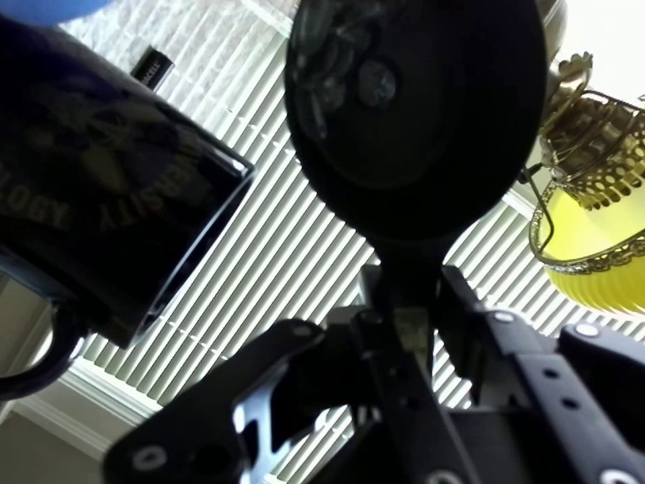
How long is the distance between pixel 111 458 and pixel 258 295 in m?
0.641

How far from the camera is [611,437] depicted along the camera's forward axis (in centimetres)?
7.7

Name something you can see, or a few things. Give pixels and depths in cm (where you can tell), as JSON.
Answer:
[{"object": "black spoon", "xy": [414, 148]}, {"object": "black mug", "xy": [51, 162], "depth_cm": 13.8}, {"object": "yellow shade", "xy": [629, 275], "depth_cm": 31.8}]

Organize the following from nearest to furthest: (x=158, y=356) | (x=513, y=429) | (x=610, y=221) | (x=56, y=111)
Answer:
1. (x=513, y=429)
2. (x=56, y=111)
3. (x=610, y=221)
4. (x=158, y=356)

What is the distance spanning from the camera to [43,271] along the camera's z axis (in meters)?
0.150

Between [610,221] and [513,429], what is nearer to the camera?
[513,429]

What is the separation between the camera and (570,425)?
8.1cm

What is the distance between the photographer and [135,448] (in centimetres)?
8.3

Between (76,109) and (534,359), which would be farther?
(76,109)

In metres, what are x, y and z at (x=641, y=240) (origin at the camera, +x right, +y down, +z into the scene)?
(0.194, -0.001, 0.303)

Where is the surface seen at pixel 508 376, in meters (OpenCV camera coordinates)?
(0.038, 0.027, 0.100)

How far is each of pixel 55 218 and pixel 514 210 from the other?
632mm

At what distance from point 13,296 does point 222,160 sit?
2.204ft

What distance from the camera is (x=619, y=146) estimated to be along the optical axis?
33.1cm

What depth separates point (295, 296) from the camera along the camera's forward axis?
0.716m

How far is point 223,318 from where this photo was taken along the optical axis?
2.383ft

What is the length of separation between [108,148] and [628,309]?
338 millimetres

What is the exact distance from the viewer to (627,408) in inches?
4.33
